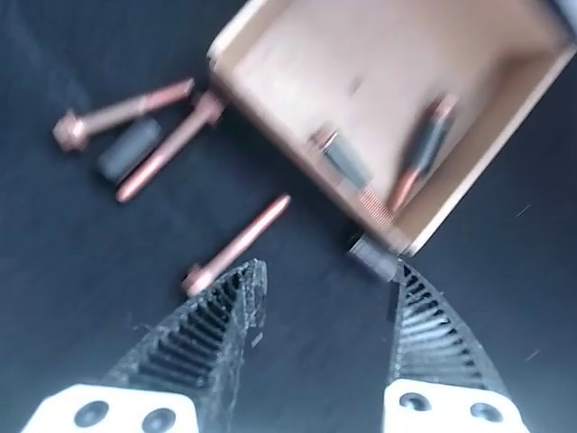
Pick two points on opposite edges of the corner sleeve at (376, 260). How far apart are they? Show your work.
Physical size ≈ 1.6 cm
Opposite edges: (370, 269), (384, 249)
Size in the image = √((384 - 370)² + (269 - 249)²) = 24 px
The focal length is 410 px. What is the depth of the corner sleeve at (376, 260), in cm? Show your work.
Depth = focal length · physical size / size in the image = 410 · 1.6 / 24 = 27.3 cm
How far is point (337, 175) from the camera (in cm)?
24.2
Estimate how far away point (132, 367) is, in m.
0.085
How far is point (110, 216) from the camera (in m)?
0.234
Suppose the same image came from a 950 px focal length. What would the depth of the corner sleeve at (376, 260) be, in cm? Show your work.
Depth = focal length · physical size / size in the image = 950 · 1.6 / 24 = 63.3 cm
